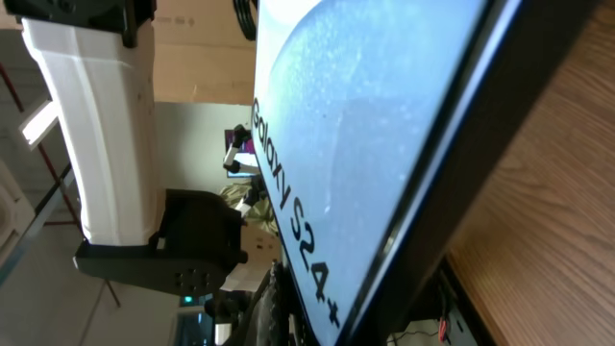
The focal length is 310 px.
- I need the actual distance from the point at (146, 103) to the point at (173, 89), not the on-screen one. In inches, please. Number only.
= 24.7
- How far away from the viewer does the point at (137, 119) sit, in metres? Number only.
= 0.211
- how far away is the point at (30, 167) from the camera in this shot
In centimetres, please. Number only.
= 336.7
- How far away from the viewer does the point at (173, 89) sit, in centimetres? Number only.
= 78.6
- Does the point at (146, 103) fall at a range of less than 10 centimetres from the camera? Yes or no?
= no
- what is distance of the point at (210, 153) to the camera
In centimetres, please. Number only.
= 393.1
